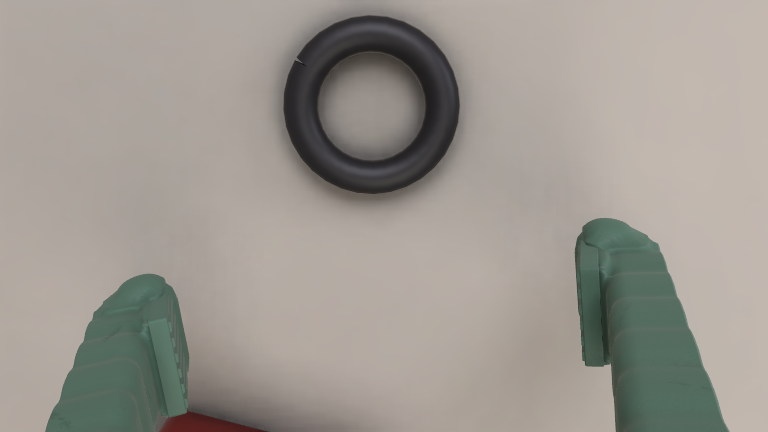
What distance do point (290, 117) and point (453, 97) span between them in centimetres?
6.3

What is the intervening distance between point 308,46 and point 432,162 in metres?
0.065

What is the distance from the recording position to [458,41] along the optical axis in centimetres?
25.1

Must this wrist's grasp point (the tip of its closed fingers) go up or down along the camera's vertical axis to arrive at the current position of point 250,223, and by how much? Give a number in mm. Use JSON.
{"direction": "up", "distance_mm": 27}

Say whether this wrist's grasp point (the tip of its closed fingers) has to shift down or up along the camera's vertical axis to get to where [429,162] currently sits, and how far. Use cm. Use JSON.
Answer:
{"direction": "up", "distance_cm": 5.1}

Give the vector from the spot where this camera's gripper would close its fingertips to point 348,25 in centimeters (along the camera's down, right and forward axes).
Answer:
(-10.2, -1.1, 0.5)

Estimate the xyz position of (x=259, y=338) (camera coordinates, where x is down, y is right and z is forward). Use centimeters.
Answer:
(5.4, -5.5, 27.7)

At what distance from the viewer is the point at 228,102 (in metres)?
0.255

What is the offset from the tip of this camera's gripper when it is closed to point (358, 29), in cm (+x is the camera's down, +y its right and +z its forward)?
(-10.0, -0.8, 0.5)

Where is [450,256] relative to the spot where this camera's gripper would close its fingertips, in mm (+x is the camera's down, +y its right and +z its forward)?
(-13, 30, 38)

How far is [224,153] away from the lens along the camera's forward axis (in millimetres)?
260

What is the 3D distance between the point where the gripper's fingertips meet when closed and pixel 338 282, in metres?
0.044

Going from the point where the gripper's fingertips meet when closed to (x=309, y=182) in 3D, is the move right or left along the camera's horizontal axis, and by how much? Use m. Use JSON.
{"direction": "left", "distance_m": 0.029}

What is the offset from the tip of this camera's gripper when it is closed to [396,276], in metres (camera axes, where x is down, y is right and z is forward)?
(-0.004, 0.007, 0.040)

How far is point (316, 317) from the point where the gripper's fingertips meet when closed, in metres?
0.053

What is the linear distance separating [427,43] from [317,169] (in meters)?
0.064

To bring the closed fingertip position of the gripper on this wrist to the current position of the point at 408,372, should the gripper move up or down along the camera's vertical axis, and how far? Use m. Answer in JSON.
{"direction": "down", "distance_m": 0.039}

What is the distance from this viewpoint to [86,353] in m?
0.175

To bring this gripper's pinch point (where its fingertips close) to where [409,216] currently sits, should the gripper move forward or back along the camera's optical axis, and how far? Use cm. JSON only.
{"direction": "forward", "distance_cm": 3.4}

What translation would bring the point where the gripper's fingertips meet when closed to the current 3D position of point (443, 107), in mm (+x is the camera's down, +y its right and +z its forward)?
(-72, 25, 11)
